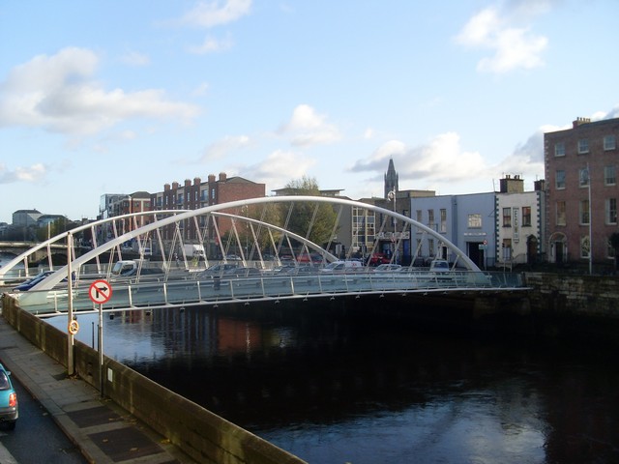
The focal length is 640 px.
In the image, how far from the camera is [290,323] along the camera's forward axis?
50812 millimetres

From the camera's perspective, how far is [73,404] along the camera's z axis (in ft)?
51.5

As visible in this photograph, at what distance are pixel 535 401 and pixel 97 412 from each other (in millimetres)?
18382

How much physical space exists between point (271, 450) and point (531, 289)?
36.5 meters

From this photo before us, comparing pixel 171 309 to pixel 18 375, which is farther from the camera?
pixel 171 309

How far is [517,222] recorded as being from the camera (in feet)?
194

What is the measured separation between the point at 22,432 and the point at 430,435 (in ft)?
45.4

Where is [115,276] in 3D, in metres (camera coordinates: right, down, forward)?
(-15.59, 3.62, 51.66)

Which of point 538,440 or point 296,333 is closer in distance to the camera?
point 538,440

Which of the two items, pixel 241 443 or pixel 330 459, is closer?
pixel 241 443

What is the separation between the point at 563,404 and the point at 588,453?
5.39 m

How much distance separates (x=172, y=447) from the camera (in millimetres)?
12352

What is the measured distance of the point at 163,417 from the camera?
12.9 metres

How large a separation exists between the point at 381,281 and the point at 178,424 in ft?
85.1

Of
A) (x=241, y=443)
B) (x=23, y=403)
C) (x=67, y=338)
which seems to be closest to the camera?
(x=241, y=443)

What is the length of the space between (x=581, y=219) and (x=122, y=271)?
146ft

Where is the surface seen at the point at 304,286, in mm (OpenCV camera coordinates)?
(-283, 2911, 34219)

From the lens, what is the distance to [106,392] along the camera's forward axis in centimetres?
1627

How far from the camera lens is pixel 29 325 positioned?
26109 mm

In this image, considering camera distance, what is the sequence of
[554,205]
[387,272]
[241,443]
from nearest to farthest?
[241,443], [387,272], [554,205]

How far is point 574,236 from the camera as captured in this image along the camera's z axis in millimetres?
53750

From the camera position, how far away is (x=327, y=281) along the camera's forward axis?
116 ft

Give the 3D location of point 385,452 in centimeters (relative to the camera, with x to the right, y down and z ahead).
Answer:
(243, 707, 2056)
